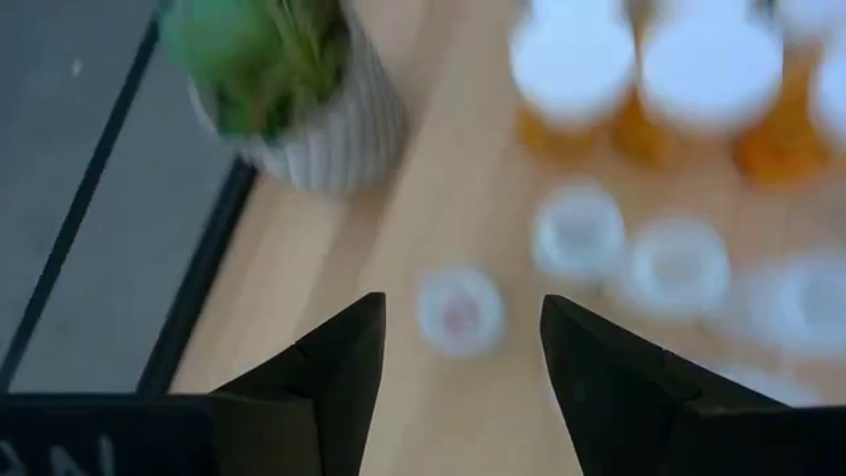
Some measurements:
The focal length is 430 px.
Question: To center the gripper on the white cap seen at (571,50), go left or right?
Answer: right

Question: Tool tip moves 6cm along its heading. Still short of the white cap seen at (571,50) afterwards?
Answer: yes

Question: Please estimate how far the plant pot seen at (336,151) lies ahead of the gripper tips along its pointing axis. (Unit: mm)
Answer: about 213mm

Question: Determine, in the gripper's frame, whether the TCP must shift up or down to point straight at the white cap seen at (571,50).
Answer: up

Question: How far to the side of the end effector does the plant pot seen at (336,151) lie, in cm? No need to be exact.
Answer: 8cm left

